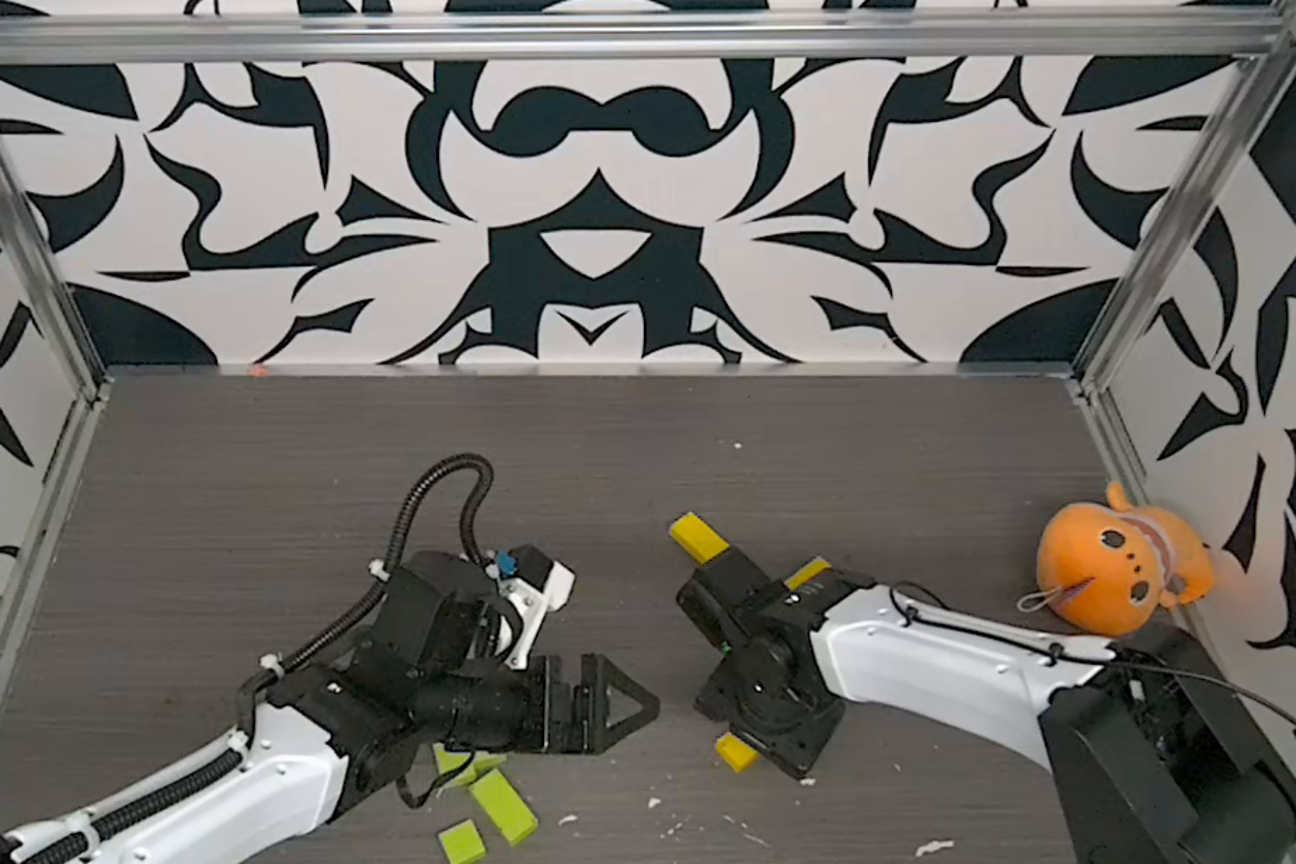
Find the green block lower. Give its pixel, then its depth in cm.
(494, 794), 90.2 cm
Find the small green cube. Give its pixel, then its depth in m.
(460, 840), 0.880 m
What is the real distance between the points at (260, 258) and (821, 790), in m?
0.777
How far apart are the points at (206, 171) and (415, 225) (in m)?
0.213
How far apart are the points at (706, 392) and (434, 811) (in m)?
0.570
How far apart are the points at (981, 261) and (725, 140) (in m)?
0.335
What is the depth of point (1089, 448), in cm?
120.2
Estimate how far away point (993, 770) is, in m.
0.930
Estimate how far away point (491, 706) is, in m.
0.711
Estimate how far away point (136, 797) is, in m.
0.513
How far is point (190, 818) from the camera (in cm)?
51.1
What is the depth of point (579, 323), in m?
1.227
